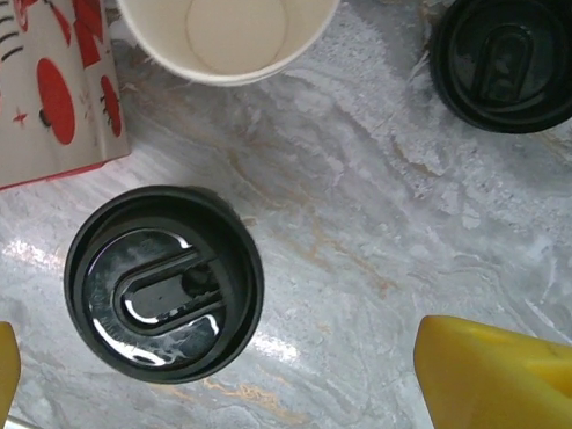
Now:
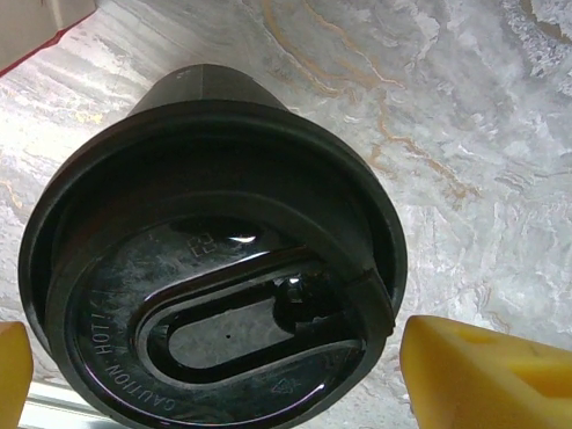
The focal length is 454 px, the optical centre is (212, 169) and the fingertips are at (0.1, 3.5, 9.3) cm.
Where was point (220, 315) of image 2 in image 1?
[156, 284]
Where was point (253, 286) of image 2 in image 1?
[171, 267]
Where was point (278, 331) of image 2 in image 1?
[184, 295]
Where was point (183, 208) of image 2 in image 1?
[140, 225]
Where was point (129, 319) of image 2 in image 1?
[113, 285]
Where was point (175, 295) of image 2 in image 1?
[135, 271]
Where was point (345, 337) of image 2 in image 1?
[216, 300]
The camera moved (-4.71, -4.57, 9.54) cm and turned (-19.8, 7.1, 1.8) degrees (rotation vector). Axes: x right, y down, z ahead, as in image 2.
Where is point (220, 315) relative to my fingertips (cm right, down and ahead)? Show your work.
In image 1: (156, 284)
Lens distortion: small
Without the rotation = (156, 284) rotated by (19.8, -7.1, -1.8) degrees = (101, 128)
Disparity in y = 128 - 315 = -187 px
Pixels from centre = 128 - 169 = -41 px
Depth = (focal length * move down - pixels from centre * move ahead) / disparity = (454 * (-4.57) - (-41) * 9.54) / (-187) = (-2074.78 - (-391.14)) / (-187) = -1683.64 / (-187) = 9.0 cm
Right of the camera = (x - centre x) * depth / focal length = (220 - 212) * 9.0 / 454 = 0.2 cm
Down from the camera = (y - centre y) * depth / focal length = (315 - 169) * 9.0 / 454 = 2.9 cm
Offset = (right, down, depth) - fingertips = (0.2, 2.9, 9.0) - (0.1, 3.5, 9.3) = (0.1, -0.6, -0.3) cm
Is that point where the fingertips would close? yes
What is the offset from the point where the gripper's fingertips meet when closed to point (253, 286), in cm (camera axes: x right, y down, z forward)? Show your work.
In image 1: (171, 267)
Lens distortion: small
Without the rotation = (171, 267) rotated by (19.8, -7.1, -1.8) degrees = (114, 111)
Disparity in y = 111 - 286 = -175 px
Pixels from centre = 111 - 169 = -58 px
Depth = (focal length * move down - pixels from centre * move ahead) / disparity = (454 * (-4.57) - (-58) * 9.54) / (-175) = (-2074.78 - (-553.32)) / (-175) = -1521.46 / (-175) = 8.7 cm
Right of the camera = (x - centre x) * depth / focal length = (253 - 212) * 8.7 / 454 = 0.8 cm
Down from the camera = (y - centre y) * depth / focal length = (286 - 169) * 8.7 / 454 = 2.2 cm
Offset = (right, down, depth) - fingertips = (0.8, 2.2, 8.7) - (0.1, 3.5, 9.3) = (0.7, -1.3, -0.6) cm
Is that point where the fingertips would close? maybe
